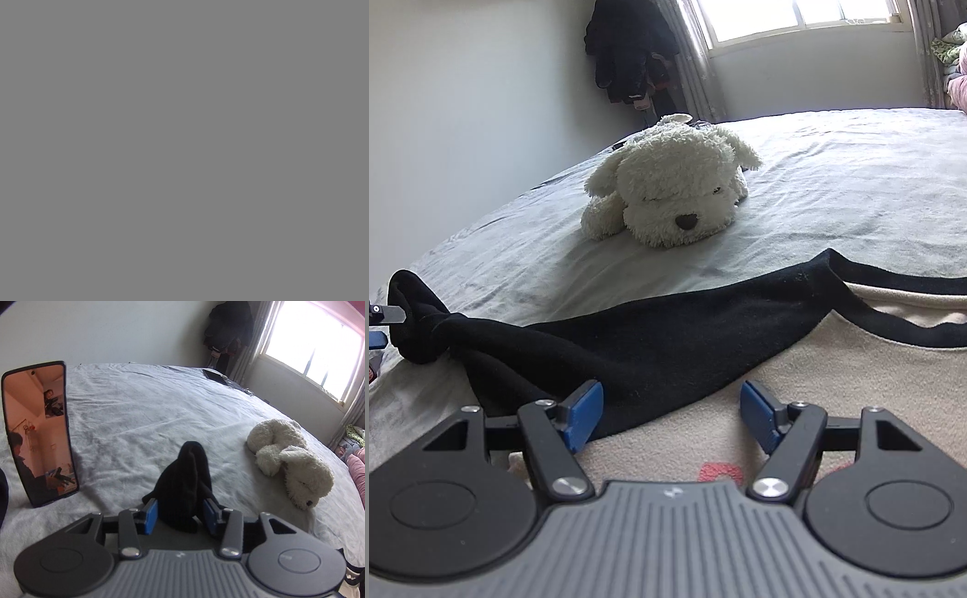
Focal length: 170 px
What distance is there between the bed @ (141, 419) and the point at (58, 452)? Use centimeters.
About 22.9 centimeters apart.

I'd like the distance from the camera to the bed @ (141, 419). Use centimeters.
Its depth is about 36.5 centimeters.

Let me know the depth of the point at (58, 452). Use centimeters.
Estimated at 15.8 centimeters.

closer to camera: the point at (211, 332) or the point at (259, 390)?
The nearer one is the point at (211, 332).

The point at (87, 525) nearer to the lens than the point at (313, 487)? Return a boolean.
true

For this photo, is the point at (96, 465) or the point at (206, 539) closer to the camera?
The point at (206, 539) is in front.

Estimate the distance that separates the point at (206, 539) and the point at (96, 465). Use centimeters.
Roughly 18.1 centimeters.

